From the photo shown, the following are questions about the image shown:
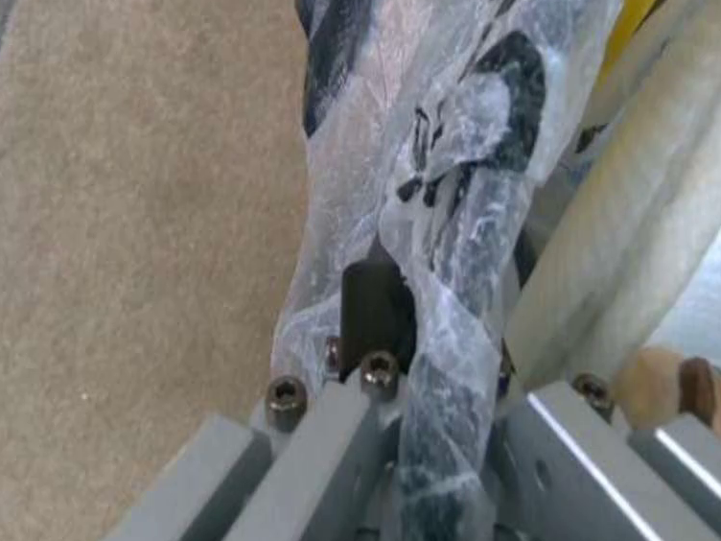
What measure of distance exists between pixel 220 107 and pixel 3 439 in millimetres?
270

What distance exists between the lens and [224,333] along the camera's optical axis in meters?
0.393

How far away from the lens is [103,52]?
1.372 ft

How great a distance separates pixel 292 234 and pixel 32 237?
0.223 meters

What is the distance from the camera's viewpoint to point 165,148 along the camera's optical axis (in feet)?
1.347

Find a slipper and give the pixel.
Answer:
[668, 187]

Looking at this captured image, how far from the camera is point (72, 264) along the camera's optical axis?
1.295 ft

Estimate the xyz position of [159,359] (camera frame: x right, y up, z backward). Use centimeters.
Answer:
(-16.6, -5.5, -38.8)

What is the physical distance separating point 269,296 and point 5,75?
0.285 meters

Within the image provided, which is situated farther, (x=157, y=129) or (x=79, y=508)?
(x=157, y=129)

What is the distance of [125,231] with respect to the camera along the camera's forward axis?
400 mm

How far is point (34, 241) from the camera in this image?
1.299 ft

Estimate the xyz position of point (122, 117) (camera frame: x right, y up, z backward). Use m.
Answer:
(-0.212, 0.102, -0.412)

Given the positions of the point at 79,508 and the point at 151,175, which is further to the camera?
the point at 151,175

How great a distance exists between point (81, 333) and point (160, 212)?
9.8 centimetres

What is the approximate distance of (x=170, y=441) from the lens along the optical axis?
37.8cm

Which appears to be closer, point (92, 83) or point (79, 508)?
point (79, 508)

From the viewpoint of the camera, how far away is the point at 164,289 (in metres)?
0.395
